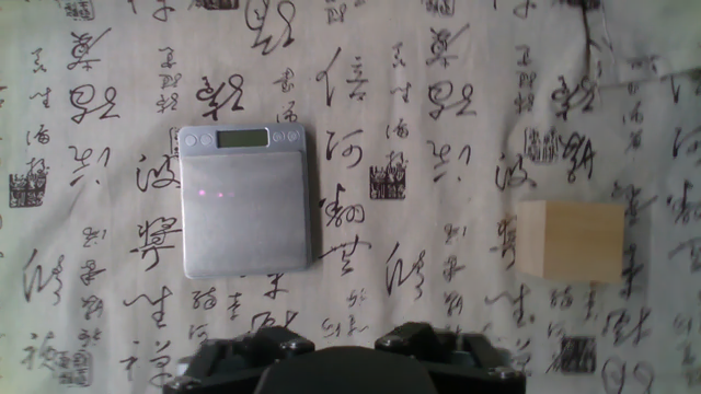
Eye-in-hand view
> Trimming one side off the image so that the block seen at (570, 241) is cut out, which side goes, the right or left?
[A] right [B] left
A
> For a grab at the centre of this view, which way should the robot correct to get the block seen at (570, 241), right or left?
[A] left [B] right
B
